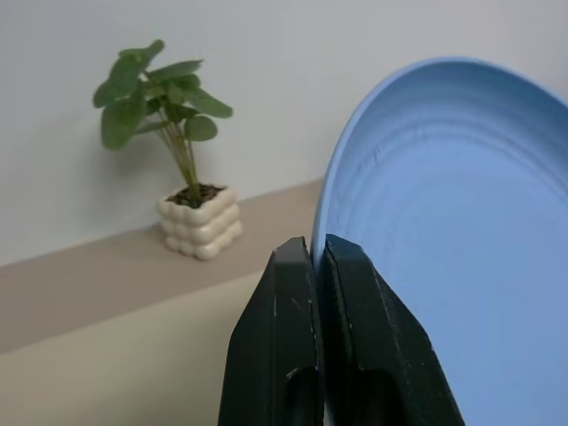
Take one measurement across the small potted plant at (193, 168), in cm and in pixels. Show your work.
Physical span: about 28.0 cm
Endpoints: (120, 52), (236, 236)
Span in pixels = sqrt((236 - 120)^2 + (236 - 52)^2) = 218 px
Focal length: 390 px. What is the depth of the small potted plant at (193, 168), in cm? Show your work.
Depth = focal length * physical span / span in pixels = 390 * 28.0 / 218 = 50.1 cm
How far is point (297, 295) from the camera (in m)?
0.071
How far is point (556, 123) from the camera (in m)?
0.177
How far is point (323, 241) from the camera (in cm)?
8.9
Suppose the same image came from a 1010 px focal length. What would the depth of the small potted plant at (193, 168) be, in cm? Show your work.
Depth = focal length * physical span / span in pixels = 1010 * 28.0 / 218 = 129.7 cm
